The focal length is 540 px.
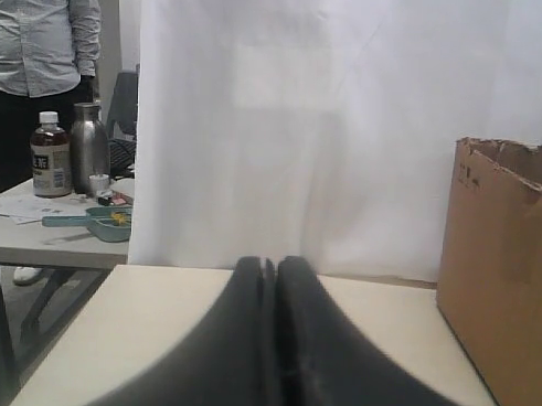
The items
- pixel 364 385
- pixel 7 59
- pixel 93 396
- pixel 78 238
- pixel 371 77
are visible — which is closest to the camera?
pixel 364 385

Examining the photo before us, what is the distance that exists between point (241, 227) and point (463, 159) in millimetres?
281

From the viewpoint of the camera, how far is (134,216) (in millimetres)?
700

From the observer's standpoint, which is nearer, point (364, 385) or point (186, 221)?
point (364, 385)

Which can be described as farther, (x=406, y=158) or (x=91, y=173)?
(x=91, y=173)

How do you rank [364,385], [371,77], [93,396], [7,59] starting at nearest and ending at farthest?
[364,385]
[93,396]
[371,77]
[7,59]

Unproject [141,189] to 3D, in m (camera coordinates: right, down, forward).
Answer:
(-0.162, -0.018, 0.683)

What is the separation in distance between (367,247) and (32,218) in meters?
0.70

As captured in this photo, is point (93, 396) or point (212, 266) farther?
point (212, 266)

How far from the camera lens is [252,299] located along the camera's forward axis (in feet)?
0.31

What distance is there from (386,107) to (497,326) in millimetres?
270

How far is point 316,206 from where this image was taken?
0.68m

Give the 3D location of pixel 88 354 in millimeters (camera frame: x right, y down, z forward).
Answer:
(-175, 145, 536)

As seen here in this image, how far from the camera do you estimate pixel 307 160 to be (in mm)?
658

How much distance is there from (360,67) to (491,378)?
0.35m

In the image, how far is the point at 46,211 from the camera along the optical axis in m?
1.10

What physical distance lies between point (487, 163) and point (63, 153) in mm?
910

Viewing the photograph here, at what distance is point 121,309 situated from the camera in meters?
0.62

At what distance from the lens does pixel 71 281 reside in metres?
2.08

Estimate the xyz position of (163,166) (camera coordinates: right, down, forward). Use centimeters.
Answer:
(-13.2, -4.6, 66.9)

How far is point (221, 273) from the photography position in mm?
710

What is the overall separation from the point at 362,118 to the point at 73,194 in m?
0.78

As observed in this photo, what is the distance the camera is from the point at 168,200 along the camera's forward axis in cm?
68.6
